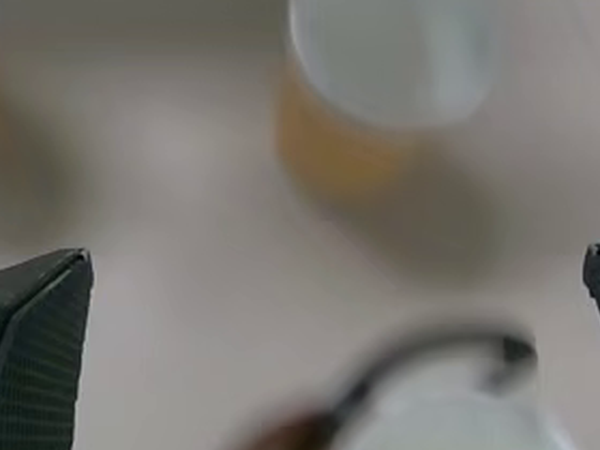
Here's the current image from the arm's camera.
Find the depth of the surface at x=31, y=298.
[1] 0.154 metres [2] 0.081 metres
2
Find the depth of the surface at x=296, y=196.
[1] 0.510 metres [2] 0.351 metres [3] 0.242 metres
2
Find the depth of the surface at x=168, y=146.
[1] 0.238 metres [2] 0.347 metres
2
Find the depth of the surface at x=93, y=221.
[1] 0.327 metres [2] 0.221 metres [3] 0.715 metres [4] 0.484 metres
1
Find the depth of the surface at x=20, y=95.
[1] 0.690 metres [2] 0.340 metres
2
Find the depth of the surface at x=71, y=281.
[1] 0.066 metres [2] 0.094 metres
2
